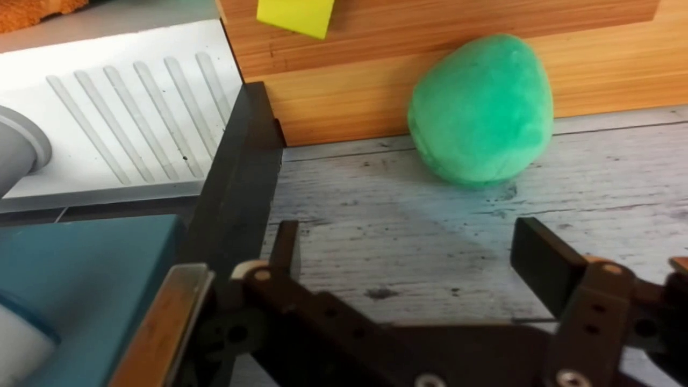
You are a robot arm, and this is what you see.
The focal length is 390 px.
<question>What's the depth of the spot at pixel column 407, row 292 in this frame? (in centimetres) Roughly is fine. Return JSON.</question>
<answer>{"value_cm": 17}</answer>
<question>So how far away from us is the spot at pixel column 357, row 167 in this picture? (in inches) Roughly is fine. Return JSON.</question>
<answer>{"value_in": 9}</answer>
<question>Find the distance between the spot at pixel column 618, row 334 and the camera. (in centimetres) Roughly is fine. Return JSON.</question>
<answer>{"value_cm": 8}</answer>
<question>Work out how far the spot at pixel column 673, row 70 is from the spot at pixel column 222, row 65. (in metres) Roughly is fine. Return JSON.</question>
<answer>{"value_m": 0.23}</answer>
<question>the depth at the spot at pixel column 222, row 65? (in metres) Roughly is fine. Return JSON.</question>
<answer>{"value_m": 0.21}</answer>
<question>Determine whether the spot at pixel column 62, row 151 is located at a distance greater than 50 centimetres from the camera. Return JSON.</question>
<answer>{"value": false}</answer>
